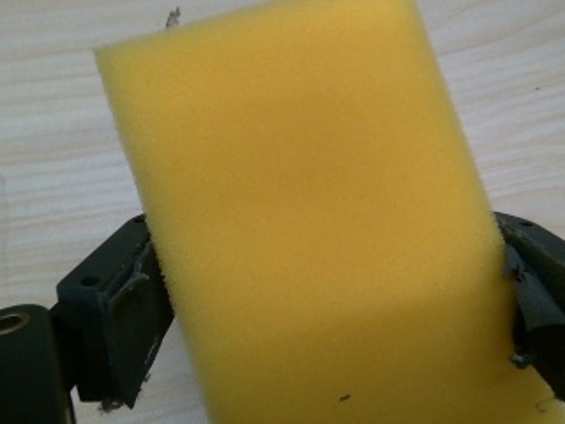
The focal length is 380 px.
Between the yellow sponge at <309, 219> and the spot at pixel <82, 106>, what's closest to the camera? Answer in a sentence.

For the yellow sponge at <309, 219> versus the spot at pixel <82, 106>, closer to the camera is the yellow sponge at <309, 219>.

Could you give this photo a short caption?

Gripper holding a sponge

what depth is the spot at pixel <292, 161> at
(Unit: inches) Answer in a sentence.

The image puts the spot at pixel <292, 161> at a depth of 3.0 inches.

Which has the lower depth value, the spot at pixel <92, 195> or the spot at pixel <320, 96>? Answer in a sentence.

Weighing the spot at pixel <92, 195> against the spot at pixel <320, 96> for camera distance, the nearer is the spot at pixel <320, 96>.

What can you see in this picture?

A yellow sponge between two black gripper fingers, with a pale wood-grain surface behind them.

Which lies at a shorter distance from the camera: the spot at pixel <489, 98> or the spot at pixel <128, 75>? Answer in a sentence.

Checking the spot at pixel <489, 98> against the spot at pixel <128, 75>, the one with less depth is the spot at pixel <128, 75>.

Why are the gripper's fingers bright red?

They aren't red; the gripper's fingers are black.

